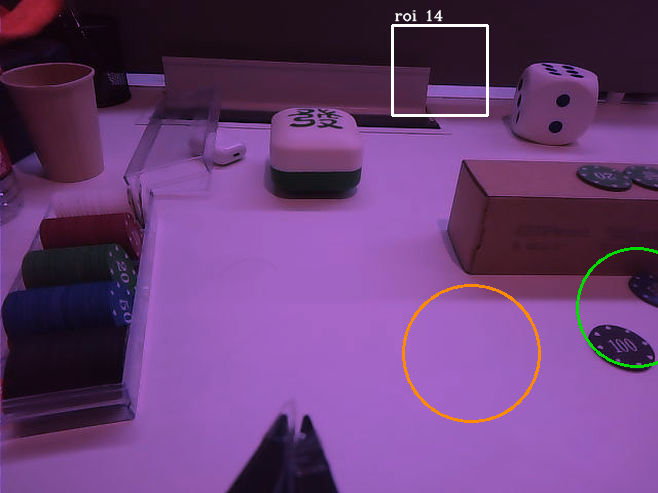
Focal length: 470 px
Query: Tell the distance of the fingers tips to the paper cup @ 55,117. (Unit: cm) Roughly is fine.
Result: approx. 42 cm
